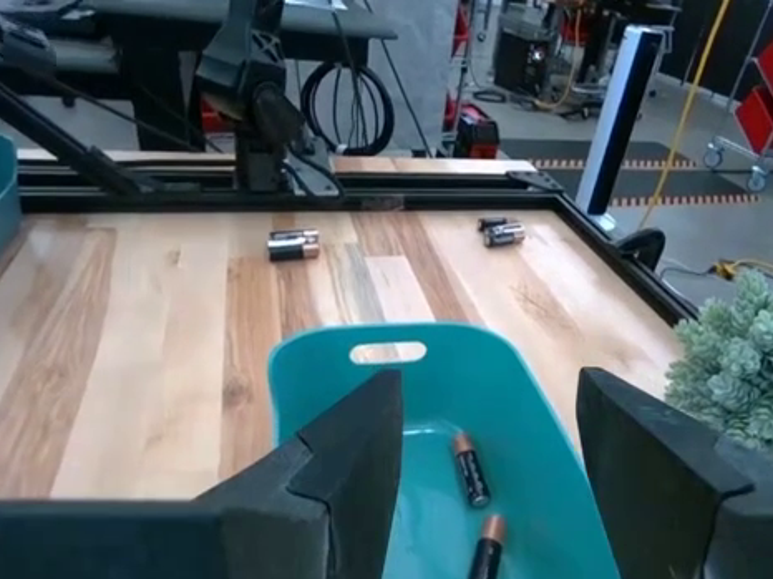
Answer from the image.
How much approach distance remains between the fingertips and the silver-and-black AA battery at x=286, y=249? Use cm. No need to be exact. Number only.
41
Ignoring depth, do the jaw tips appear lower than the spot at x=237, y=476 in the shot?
no
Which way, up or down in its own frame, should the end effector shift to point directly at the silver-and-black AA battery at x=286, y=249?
down
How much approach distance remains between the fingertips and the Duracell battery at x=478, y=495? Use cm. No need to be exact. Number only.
16
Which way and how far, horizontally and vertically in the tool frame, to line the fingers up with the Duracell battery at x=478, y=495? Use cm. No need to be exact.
1 right and 16 down
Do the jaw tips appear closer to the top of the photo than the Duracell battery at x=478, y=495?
yes
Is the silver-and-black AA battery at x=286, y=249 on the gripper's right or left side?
left
